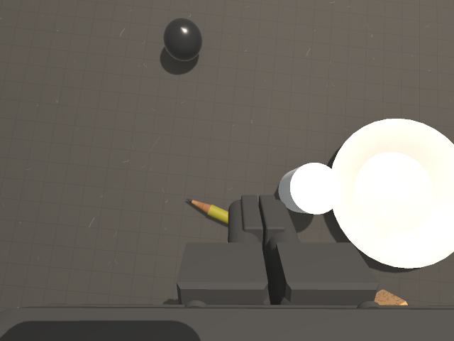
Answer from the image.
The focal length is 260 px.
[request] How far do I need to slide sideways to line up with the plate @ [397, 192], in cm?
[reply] Right: 17.6 cm.
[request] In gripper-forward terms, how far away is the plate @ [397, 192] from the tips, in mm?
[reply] Roughly 173 mm.
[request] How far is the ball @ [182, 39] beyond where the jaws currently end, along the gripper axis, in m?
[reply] Roughly 0.210 m.
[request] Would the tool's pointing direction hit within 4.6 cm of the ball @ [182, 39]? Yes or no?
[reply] No.
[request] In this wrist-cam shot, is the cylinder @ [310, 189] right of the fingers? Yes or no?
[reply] Yes.
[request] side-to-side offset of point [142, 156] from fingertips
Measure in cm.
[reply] Left: 10.9 cm.
